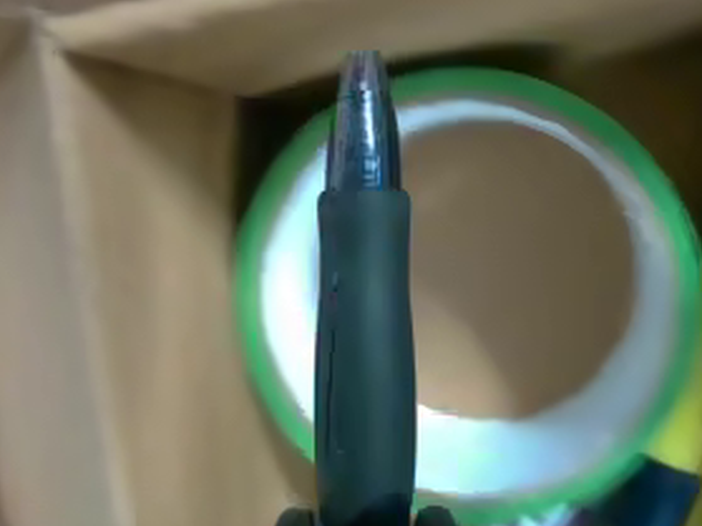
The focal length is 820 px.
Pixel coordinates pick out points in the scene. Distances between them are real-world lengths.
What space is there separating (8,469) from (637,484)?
15.9cm

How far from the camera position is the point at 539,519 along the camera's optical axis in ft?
0.575

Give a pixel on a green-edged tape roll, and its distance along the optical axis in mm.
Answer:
[660,300], 153 mm

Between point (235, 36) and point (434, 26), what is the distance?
32mm

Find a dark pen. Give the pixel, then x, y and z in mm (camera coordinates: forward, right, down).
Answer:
(371, 315), at (93, 2, 6)

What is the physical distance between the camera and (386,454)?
0.298 feet

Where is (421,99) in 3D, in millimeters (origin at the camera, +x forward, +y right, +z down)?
(156, 14, -31)

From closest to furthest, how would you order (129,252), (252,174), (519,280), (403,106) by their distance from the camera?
(129,252), (403,106), (252,174), (519,280)

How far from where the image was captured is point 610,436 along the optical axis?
0.163 meters

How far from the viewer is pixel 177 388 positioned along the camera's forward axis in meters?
0.146

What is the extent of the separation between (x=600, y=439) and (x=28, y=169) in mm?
120

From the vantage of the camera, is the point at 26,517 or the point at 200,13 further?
the point at 26,517

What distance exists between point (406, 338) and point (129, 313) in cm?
5.8

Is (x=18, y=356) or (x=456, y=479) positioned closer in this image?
(x=456, y=479)

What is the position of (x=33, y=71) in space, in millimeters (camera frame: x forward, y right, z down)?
(125, -48, -29)

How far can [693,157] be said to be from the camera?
18.7 centimetres

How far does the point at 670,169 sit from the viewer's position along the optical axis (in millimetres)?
189

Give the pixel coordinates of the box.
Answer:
[26,439]

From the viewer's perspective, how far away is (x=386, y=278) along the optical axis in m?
0.094

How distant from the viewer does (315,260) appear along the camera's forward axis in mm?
179
